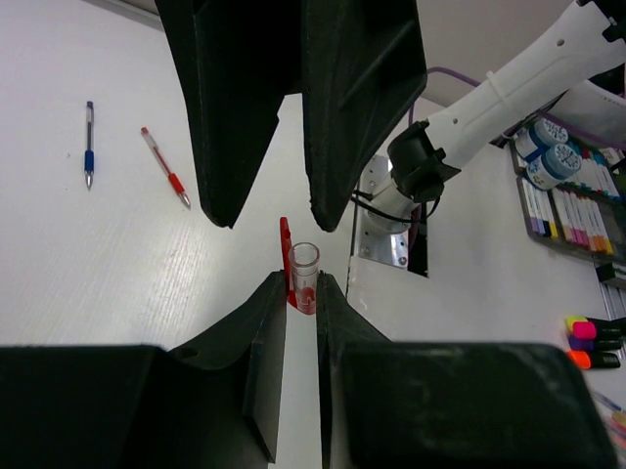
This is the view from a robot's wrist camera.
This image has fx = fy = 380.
Query: Work out which of the spot at 429,205 and the spot at 497,160 is closer to the camera.
Result: spot at 429,205
Query: Length of the straight line joining the spot at 172,440 and the spot at 597,31, in mm? Digits only.
Result: 448
Query: How far into the scene is the spot at 172,440, counting from the camera, in mm? Digits only.
Result: 42
Query: What's the depth of the spot at 472,187 in this frame, in mm? Digits only.
Result: 715
Query: dist the spot at 472,187 to the spot at 497,160, in mm? Digits only.
Result: 119
Query: Check whether the distance from the camera to the spot at 48,252 exceeds 210 mm.
Result: Yes
Query: Estimate how far from the lens the spot at 204,88 is. Report lengths in mm. Digits only.
Result: 125
Query: What's the depth of the spot at 597,31 in this frame, in mm? Digits only.
Result: 339
